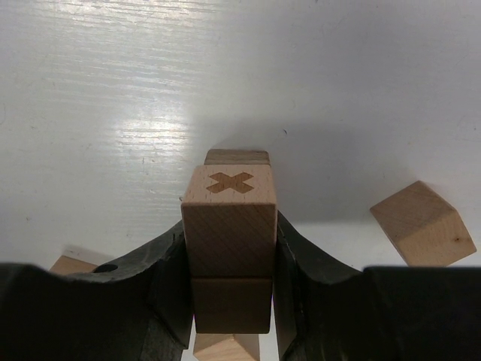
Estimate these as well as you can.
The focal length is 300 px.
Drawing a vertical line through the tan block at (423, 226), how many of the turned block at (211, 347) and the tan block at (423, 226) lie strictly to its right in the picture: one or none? none
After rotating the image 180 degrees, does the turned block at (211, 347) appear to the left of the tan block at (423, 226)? no
